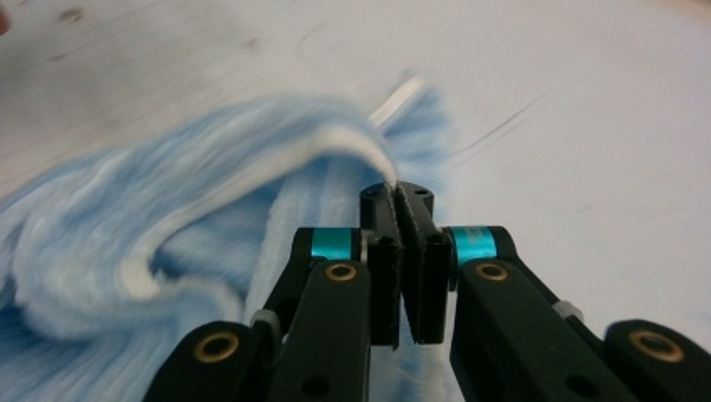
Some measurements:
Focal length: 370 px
1. Which sits further from the lens, the spot at pixel column 79, row 225 or the spot at pixel column 574, row 49?
The spot at pixel column 574, row 49 is the farther one.
2. How much distance separates the camera from the spot at pixel column 373, row 67?
Depth: 10 inches.
3. closer to camera: the spot at pixel column 549, row 99 or the spot at pixel column 639, row 287?
The spot at pixel column 639, row 287 is closer to the camera.
4. Tell me the distance from the viewpoint to the spot at pixel column 460, row 62.
That's 10 inches.
5. Not the pixel distance, the real one: how far is the spot at pixel column 373, row 67 from the spot at pixel column 79, row 225?
Around 7 inches, point to point.
6. Depth of the spot at pixel column 61, row 103 from the viewer?
That's 9 inches.
7. Now find how far the spot at pixel column 549, row 99 is from the spot at pixel column 639, row 287.
I get 5 inches.
